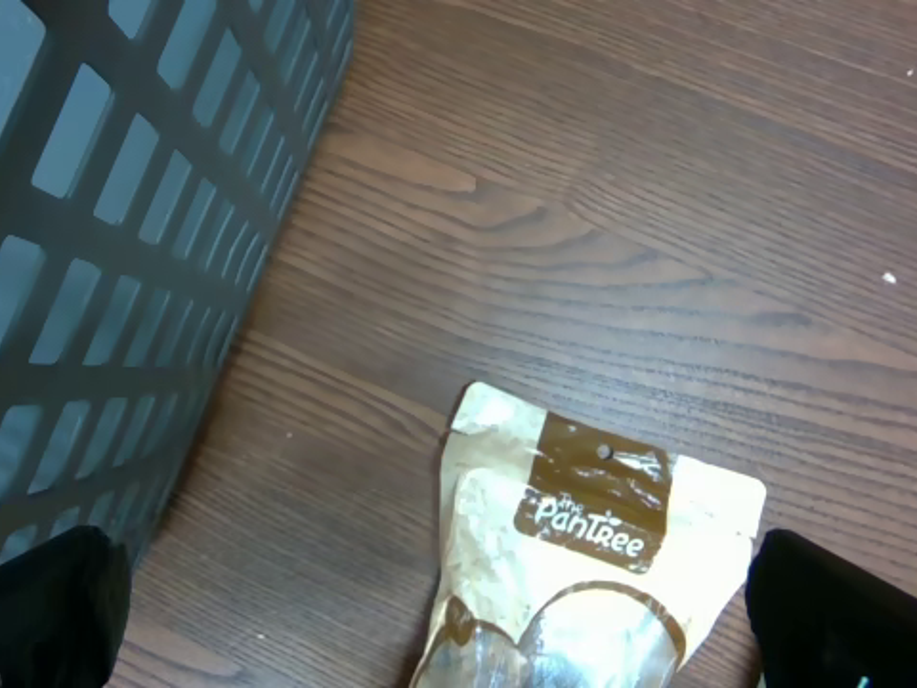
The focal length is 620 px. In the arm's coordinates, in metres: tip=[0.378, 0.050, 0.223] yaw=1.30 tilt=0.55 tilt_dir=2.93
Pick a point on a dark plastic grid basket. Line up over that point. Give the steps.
Dark plastic grid basket: pixel (60, 142)
Spot straight below the gripper: (429, 453)
Error right in the picture ≈ -0.076 m
Error up in the picture ≈ 0.079 m
Picture right, in the arm's axes = (cos(yaw), sin(yaw)) = (cos(1.30), sin(1.30)) = (0.267, 0.964)
Picture up, in the arm's axes = (-sin(yaw), cos(yaw)) = (-0.964, 0.267)
Move = error right × picture right + error up × picture up = -0.076 × (0.267, 0.964) + 0.079 × (-0.964, 0.267) = (-0.096, -0.052) m
New position = tip + move = (0.378, 0.050) + (-0.096, -0.052) = (0.282, -0.002) m
Length of the move = √((-0.096)² + (-0.052)²) = 0.109 m
Lined up to begin with (within 0.02 m)? 0.109 ≥ 0.02, so no
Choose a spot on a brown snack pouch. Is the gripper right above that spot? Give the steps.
Brown snack pouch: pixel (598, 528)
Spot straight below the gripper: (429, 453)
Error right in the picture ≈ 0.083 m
Error up in the picture ≈ -0.033 m
Picture right, in the arm's axes = (cos(yaw), sin(yaw)) = (cos(1.30), sin(1.30)) = (0.267, 0.964)
Picture up, in the arm's axes = (-sin(yaw), cos(yaw)) = (-0.964, 0.267)
Move = error right × picture right + error up × picture up = 0.083 × (0.267, 0.964) + (-0.033) × (-0.964, 0.267) = (0.054, 0.071) m
New position = tip + move = (0.378, 0.050) + (0.054, 0.071) = (0.432, 0.121) m
Length of the move = √(0.054² + 0.071²) = 0.089 m
Lined up (within 0.02 m)? 0.089 ≥ 0.02, so no
